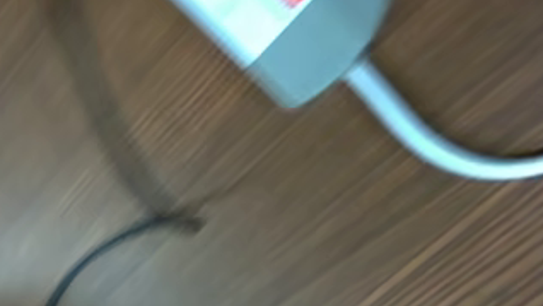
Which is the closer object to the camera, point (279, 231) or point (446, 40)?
point (446, 40)

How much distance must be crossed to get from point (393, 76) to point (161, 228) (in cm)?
14.6

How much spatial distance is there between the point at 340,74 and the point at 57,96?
0.521 feet

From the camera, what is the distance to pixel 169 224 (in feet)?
0.998

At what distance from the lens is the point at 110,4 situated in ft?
0.969

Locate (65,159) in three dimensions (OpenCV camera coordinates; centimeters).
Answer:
(-11.9, 0.4, 30.9)

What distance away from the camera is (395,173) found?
0.933 feet

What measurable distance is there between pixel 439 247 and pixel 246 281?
10.1 centimetres

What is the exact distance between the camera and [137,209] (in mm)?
306

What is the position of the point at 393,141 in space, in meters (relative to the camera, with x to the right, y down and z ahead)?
(0.059, -0.005, 0.283)

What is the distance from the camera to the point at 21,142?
312 millimetres

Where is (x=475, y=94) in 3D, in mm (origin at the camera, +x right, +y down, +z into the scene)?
(94, -26, 275)

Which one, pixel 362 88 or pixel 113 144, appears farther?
pixel 113 144

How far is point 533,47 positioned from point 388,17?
0.213 ft

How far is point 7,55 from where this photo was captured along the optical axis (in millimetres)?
307

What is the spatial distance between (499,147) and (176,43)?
16.7 centimetres

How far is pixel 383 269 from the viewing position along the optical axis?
0.290m

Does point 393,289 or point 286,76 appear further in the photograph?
point 393,289

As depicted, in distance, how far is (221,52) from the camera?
0.951 ft

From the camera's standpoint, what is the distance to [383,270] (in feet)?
0.954

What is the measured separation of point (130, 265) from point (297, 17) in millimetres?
165
